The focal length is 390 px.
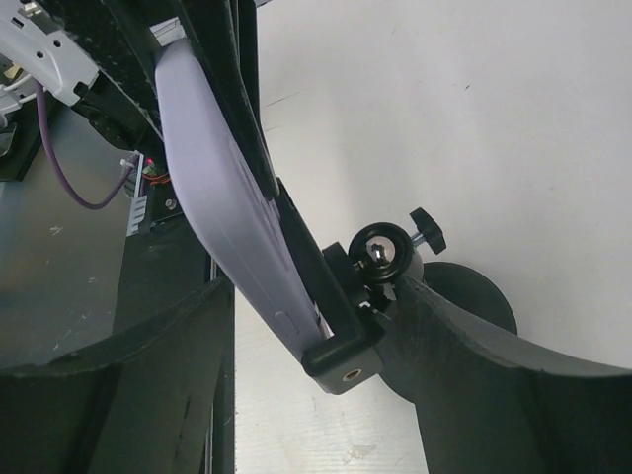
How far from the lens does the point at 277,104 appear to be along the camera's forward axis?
48.2 cm

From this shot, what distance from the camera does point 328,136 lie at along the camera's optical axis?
0.427 metres

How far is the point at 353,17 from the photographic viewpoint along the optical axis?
0.487m

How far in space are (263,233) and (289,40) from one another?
50.7cm

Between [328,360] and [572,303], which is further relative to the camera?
[572,303]

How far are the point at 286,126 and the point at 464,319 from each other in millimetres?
400

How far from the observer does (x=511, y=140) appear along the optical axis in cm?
33.9

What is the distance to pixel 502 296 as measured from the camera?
288 mm

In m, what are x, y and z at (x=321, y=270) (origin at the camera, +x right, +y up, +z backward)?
(0.002, -0.010, -0.137)

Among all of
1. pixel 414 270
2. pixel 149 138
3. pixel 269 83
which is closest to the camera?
pixel 414 270

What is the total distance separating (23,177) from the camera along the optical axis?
0.663 meters

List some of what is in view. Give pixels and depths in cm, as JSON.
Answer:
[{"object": "phone stand", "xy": [345, 352], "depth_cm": 12.7}]

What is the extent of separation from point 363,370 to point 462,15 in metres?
0.429

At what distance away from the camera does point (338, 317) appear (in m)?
0.131

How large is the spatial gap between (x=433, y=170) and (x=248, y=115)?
0.280 m

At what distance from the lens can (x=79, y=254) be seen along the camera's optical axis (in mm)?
526

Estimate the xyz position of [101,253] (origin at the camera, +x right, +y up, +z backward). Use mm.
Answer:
(-287, -15, -508)

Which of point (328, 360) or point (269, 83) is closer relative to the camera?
point (328, 360)
